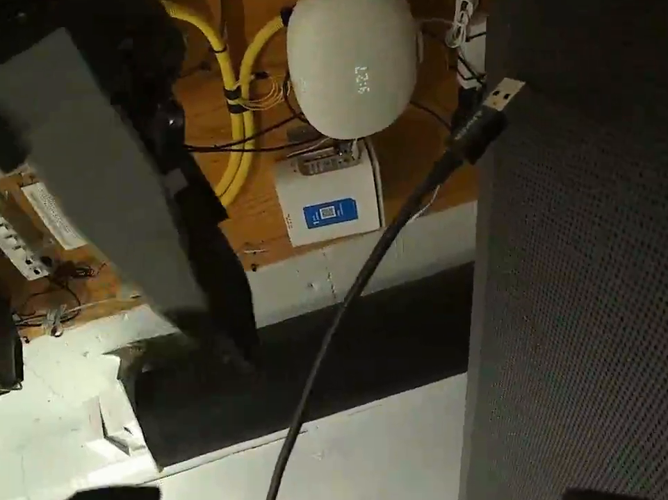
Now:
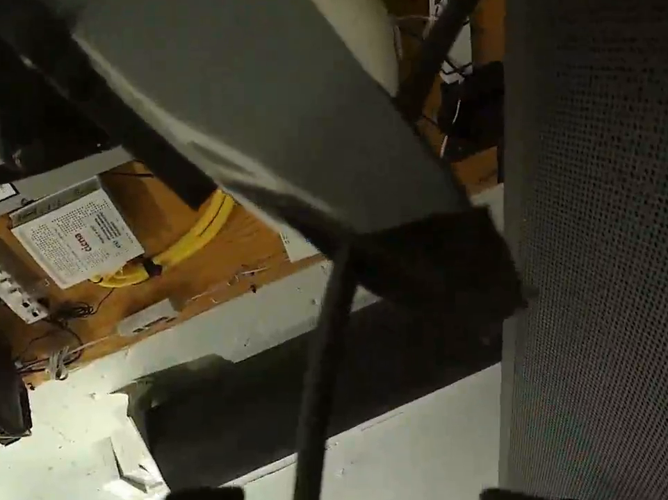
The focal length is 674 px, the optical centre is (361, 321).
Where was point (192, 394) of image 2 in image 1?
[183, 363]
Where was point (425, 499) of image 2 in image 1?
[399, 490]
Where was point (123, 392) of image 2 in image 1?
[115, 354]
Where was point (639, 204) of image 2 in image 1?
[576, 292]
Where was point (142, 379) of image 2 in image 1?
[135, 343]
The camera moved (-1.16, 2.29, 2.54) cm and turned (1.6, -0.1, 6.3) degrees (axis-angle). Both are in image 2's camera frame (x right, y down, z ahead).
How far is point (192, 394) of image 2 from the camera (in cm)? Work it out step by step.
In image 1: (183, 363)
Lens distortion: small
With the camera's turn undone = (183, 363) rotated by (-1.6, 0.1, -6.3) degrees = (191, 401)
Parallax in y = 401 - 394 = 7 px, too small to triangulate
Depth ≈ 170.7 cm
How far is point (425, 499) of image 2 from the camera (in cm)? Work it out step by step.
In image 1: (399, 490)
Lens distortion: small
With the camera's turn undone = (399, 490) rotated by (-1.6, 0.1, -6.3) degrees = (420, 505)
Parallax in y = 505 - 499 = 6 px, too small to triangulate
Depth ≈ 176.5 cm
